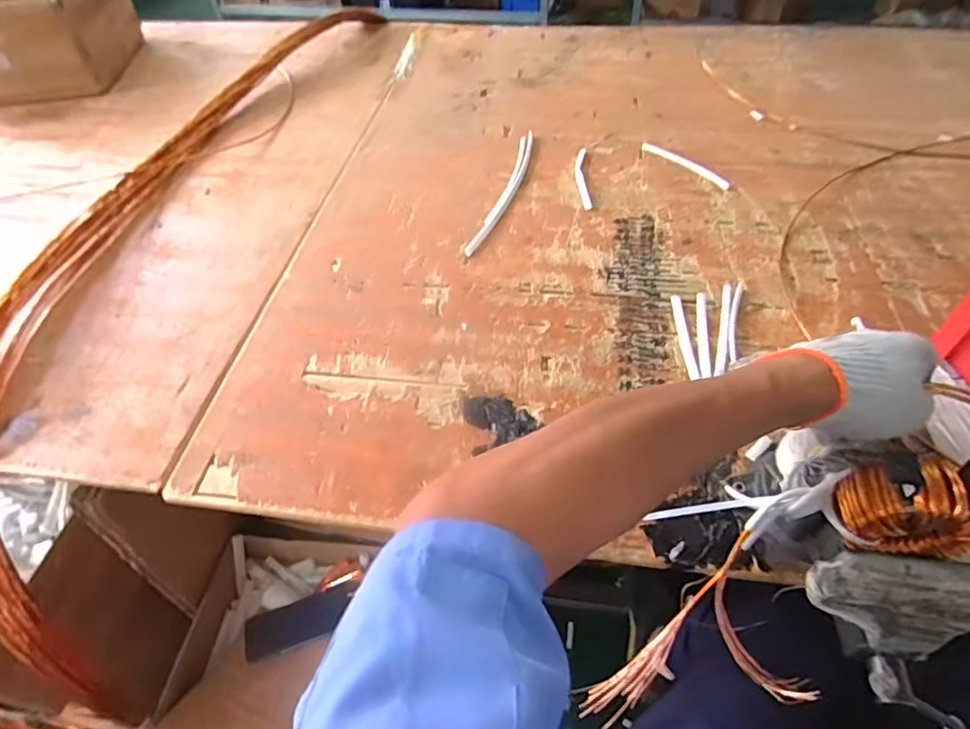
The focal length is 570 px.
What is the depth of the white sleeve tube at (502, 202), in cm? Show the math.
Endpoints: (532, 131), (467, 259)
Actual span ≈ 21.9 cm
Span in the image = √((532 − 467)² + (259 − 131)²) = 144 px
Depth = focal length × actual span ÷ span in the image = 570 × 21.9 ÷ 144 = 86.7 cm
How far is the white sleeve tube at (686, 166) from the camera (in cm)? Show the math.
Endpoints: (641, 144), (730, 187)
Actual span ≈ 15.7 cm
Span in the image = √((730 − 641)² + (187 − 144)²) = 99 px
Depth = focal length × actual span ÷ span in the image = 570 × 15.7 ÷ 99 = 90.4 cm
